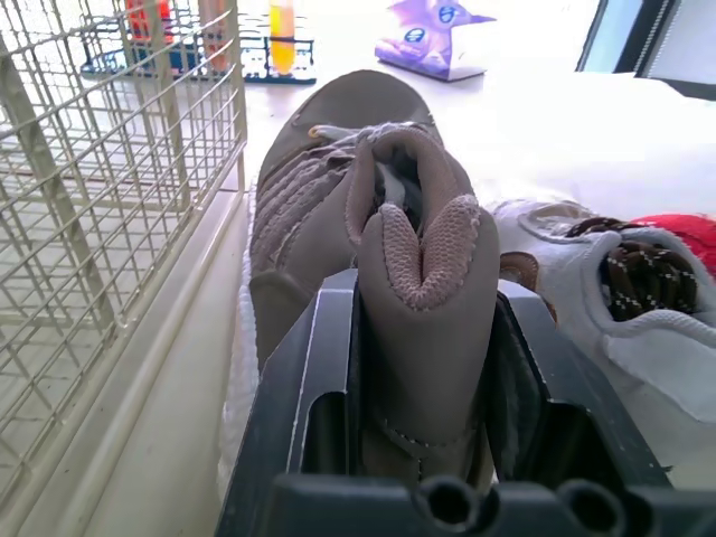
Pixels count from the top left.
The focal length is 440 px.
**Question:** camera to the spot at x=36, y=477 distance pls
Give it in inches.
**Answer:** roughly 5.1 inches

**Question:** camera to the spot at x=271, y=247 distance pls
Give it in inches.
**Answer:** roughly 4.8 inches

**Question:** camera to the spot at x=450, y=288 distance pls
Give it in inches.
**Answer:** roughly 2.7 inches

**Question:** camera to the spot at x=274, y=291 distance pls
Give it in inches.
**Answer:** roughly 4.4 inches

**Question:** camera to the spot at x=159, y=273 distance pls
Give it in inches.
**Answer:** roughly 7.4 inches

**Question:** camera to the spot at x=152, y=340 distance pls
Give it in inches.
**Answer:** roughly 6.8 inches

